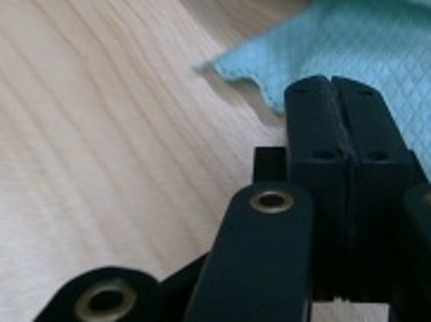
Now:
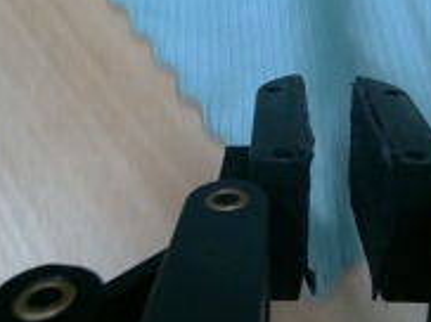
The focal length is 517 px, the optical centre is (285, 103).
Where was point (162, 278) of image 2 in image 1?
on the gripper
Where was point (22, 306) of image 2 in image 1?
on the gripper
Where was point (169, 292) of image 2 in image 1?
on the gripper
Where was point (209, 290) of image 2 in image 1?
on the gripper
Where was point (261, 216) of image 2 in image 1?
on the gripper
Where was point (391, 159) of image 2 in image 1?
on the gripper
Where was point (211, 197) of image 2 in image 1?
on the gripper
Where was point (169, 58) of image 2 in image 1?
hidden
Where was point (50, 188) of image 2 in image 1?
out of view
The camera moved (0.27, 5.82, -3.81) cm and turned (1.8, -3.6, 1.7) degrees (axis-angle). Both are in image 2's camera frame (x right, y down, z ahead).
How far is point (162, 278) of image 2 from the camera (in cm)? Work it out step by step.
In image 1: it moves with the camera, so can't triangulate
Estimated depth ~ 5.7 cm
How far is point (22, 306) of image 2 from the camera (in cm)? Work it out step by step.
In image 1: it moves with the camera, so can't triangulate
Estimated depth ~ 5.7 cm
